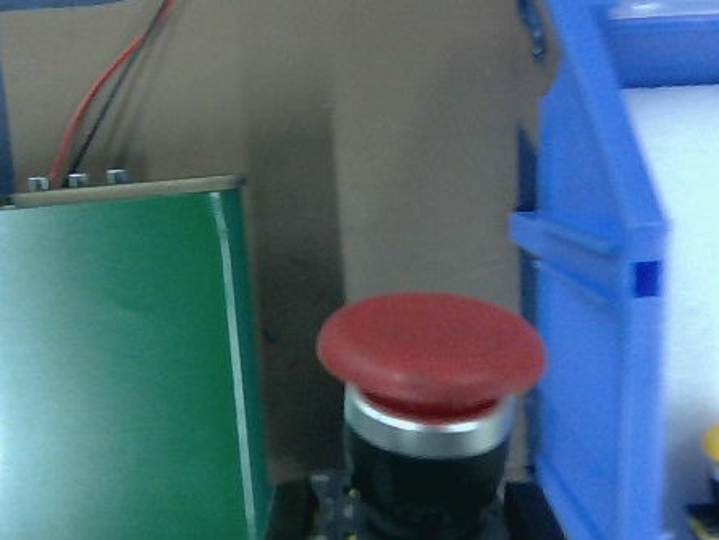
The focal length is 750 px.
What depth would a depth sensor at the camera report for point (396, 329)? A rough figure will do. About 14 cm
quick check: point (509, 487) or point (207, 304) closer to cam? Point (509, 487)
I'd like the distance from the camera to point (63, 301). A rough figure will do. About 28 cm
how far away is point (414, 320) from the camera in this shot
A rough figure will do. About 15 cm
